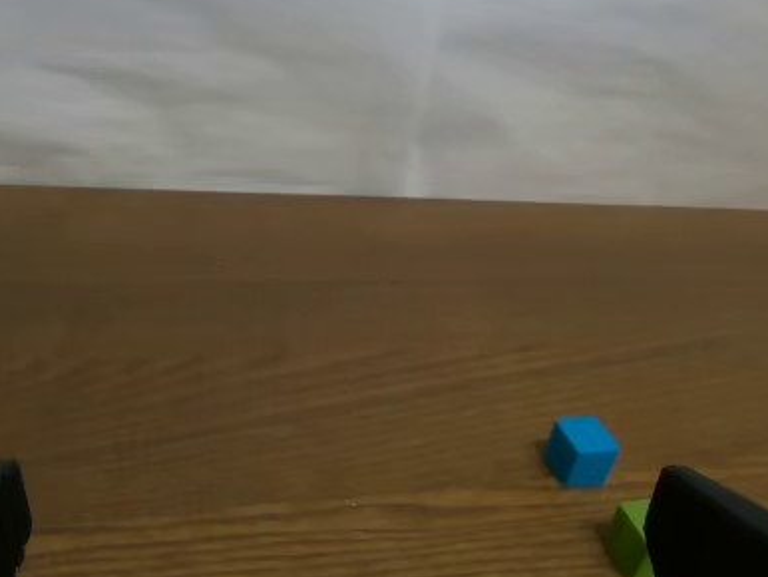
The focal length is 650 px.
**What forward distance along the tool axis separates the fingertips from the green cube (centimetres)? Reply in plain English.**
15.1 centimetres forward.

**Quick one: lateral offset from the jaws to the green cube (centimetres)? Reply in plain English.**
Around 13.4 centimetres to the right.

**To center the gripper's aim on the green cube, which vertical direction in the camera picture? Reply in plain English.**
Looks like down.

